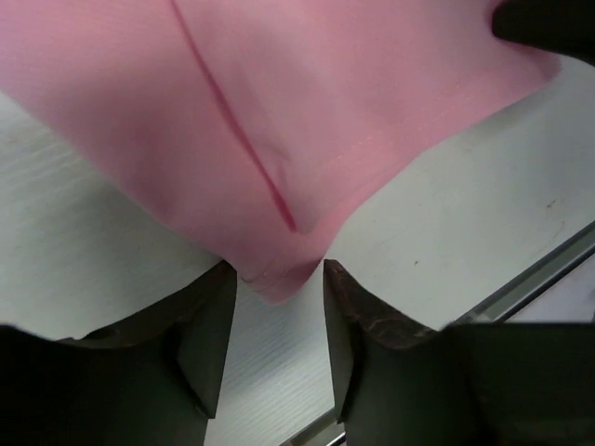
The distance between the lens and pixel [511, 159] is 20.0 cm.
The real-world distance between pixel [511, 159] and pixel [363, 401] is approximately 18.5 cm.
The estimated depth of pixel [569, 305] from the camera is 30.0 cm.
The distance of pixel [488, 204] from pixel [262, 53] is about 15.7 cm.
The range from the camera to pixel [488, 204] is 20.7 cm.
